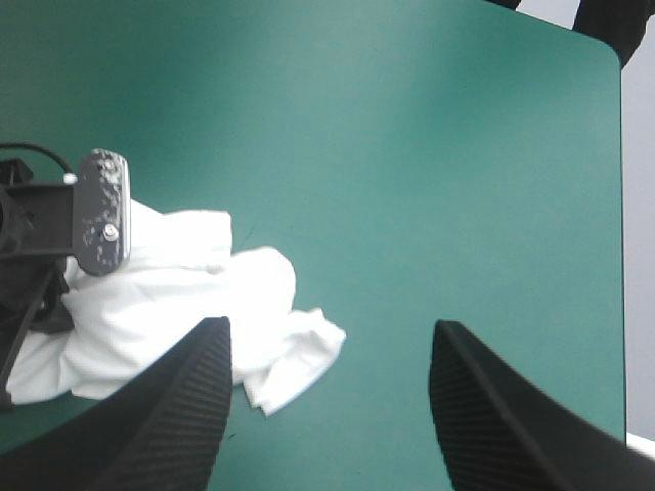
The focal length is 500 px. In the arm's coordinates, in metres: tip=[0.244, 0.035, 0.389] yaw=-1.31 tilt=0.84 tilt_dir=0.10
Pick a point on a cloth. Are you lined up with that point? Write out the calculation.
Cloth: at (276, 348)
Going straight down, the gripper lands at: (253, 435)
Error right in the picture ≈ 0.012 m
Error up in the picture ≈ 0.062 m
Picture right, in the arm's axes = (cos(yaw), sin(yaw)) = (cos(-1.31), sin(-1.31)) = (0.258, -0.966)
Picture up, in the arm's axes = (-sin(yaw), cos(yaw)) = (0.966, 0.258)
Move = error right × picture right + error up × picture up = 0.012 × (0.258, -0.966) + 0.062 × (0.966, 0.258) = (0.063, 0.004) m
Target = tip + move = (0.244, 0.035) + (0.063, 0.004) = (0.307, 0.039) m
Distance to move = √(0.063² + 0.004²) = 0.063 m
Lined up (within 0.02 m)? 0.063 ≥ 0.02, so no
